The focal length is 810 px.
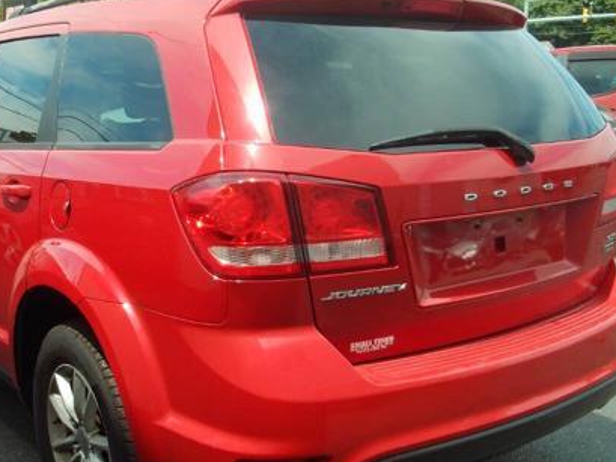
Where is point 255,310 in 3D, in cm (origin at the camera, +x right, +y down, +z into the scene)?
(-13, 20, 197)

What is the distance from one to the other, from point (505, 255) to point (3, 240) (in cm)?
176

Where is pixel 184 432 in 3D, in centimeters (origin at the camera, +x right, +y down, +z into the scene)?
(-32, 52, 207)

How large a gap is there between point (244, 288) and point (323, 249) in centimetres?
22

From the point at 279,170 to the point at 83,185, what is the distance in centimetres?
74

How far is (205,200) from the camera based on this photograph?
2.03 m

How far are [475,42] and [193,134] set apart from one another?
1030 mm

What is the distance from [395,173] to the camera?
2.12 meters

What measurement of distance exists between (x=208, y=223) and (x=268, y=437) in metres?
0.55

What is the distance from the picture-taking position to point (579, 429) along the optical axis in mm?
3658

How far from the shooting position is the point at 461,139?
7.57 ft

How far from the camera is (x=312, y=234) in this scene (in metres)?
2.01

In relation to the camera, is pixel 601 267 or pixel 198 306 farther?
pixel 601 267

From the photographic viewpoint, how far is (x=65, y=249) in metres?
2.47

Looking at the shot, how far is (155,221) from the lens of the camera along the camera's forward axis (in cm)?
212

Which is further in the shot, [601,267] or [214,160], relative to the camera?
[601,267]

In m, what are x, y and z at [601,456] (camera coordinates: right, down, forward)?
(1.22, 0.94, 3.40)

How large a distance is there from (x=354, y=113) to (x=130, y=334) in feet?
2.82

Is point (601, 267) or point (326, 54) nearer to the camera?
point (326, 54)

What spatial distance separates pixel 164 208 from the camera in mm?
2103

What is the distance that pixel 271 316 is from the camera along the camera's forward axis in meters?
1.98
